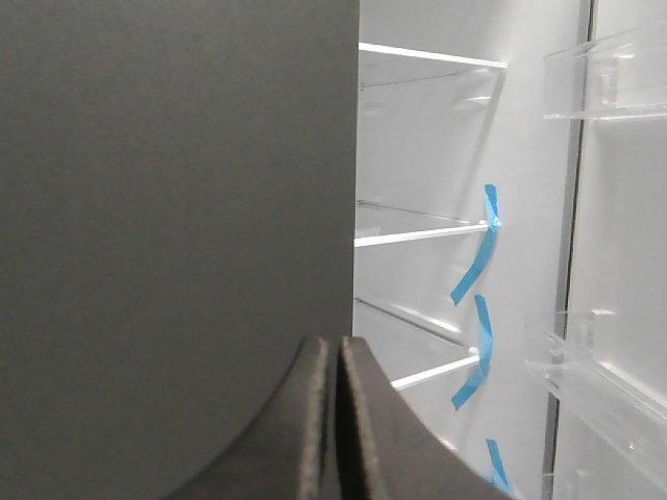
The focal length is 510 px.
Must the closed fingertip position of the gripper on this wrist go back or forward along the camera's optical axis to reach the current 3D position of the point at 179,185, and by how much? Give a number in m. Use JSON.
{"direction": "forward", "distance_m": 0.183}

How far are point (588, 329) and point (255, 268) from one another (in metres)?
0.361

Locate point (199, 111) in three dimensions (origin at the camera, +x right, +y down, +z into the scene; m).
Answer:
(-0.078, -0.068, 0.299)

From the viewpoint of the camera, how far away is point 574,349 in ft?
1.735

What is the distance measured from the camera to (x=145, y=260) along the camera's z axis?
0.973 feet

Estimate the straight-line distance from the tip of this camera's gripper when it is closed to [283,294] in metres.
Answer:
0.241

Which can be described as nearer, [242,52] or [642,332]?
[242,52]

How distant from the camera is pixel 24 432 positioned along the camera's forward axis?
278 millimetres

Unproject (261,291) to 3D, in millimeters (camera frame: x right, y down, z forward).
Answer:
(-49, 41, 344)

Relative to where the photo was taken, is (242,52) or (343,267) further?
(343,267)

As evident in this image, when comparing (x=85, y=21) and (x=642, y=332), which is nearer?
(x=85, y=21)

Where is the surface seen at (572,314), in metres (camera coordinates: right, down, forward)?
(0.252, 0.090, 0.548)

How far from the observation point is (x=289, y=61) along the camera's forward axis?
32.4cm

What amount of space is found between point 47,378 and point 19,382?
13 millimetres

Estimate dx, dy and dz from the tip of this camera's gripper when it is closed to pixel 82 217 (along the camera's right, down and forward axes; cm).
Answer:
(-13.2, -3.9, 15.6)

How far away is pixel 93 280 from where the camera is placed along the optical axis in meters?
0.283

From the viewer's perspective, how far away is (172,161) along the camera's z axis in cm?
29.4

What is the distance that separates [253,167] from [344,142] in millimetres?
69

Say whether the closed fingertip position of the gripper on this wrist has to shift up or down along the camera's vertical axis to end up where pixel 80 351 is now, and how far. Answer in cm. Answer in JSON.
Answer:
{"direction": "down", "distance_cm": 3.5}

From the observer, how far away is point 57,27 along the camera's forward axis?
25.3cm

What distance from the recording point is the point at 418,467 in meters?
0.068

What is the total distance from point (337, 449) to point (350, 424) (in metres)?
0.020

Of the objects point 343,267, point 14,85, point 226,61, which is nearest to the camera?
point 14,85

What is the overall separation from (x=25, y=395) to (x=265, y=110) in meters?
0.207

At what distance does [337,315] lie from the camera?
14.99 inches

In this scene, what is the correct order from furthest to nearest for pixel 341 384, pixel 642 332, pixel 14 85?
pixel 642 332, pixel 14 85, pixel 341 384

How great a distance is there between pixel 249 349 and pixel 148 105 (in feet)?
0.553
